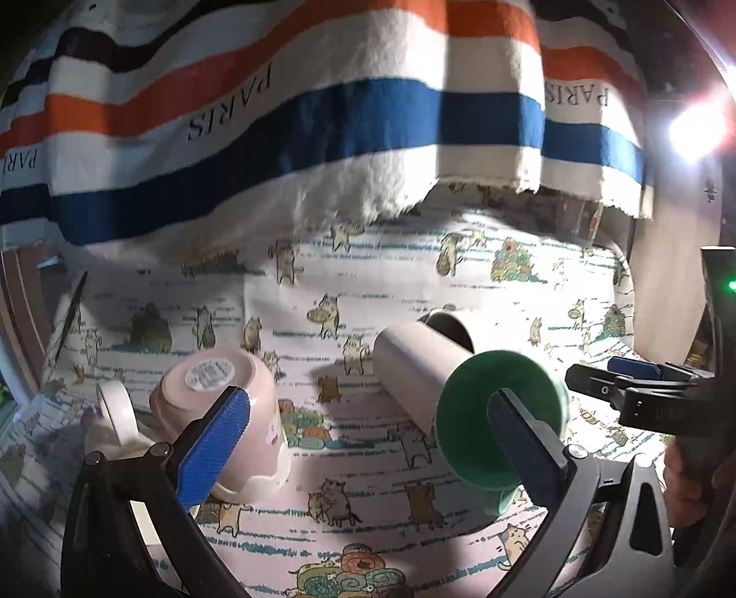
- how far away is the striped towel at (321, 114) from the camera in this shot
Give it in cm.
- 17.0 cm
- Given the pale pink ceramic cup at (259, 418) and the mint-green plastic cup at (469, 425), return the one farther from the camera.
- The mint-green plastic cup
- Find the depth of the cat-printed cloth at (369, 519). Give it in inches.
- 6.0 in
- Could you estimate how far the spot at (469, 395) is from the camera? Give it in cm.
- 17.5 cm
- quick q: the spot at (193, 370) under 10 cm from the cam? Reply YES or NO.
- NO
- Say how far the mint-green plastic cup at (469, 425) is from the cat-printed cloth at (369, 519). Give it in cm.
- 9.5 cm
